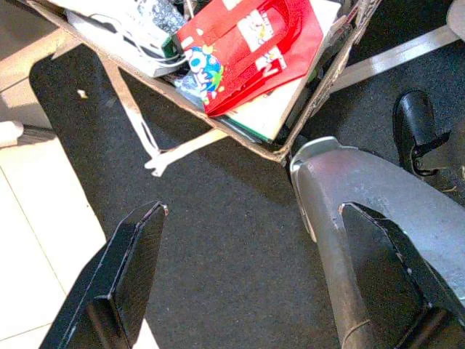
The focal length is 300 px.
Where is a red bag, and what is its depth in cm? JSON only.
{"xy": [245, 47], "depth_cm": 42.6}
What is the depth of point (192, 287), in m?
0.675
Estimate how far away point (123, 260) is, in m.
0.074
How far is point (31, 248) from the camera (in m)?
0.740
